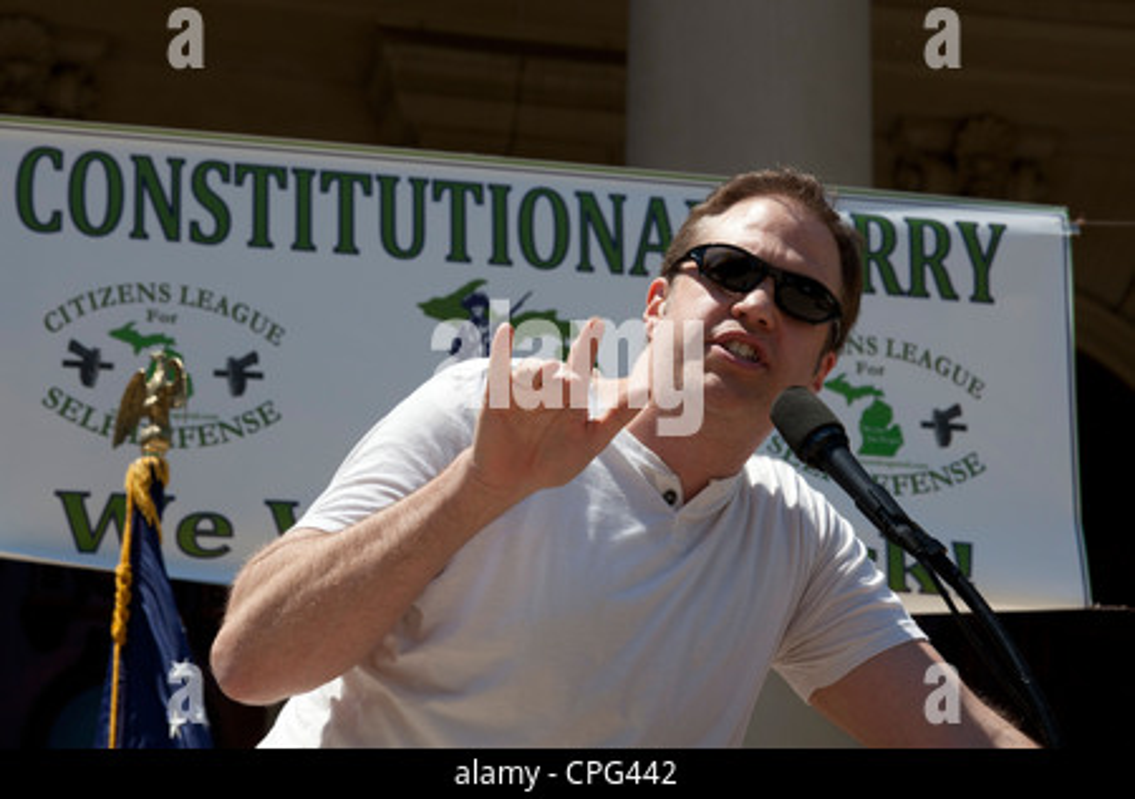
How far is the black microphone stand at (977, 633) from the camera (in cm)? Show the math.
Edges: (881, 512), (1059, 743)
Physical span ≈ 30.5 cm
Span in pixels = √((1059 - 881)² + (743 - 512)²) = 292 px
Focal length ≈ 1990 px
Depth = focal length × physical span / span in pixels = 1990 × 30.5 / 292 = 207.9 cm
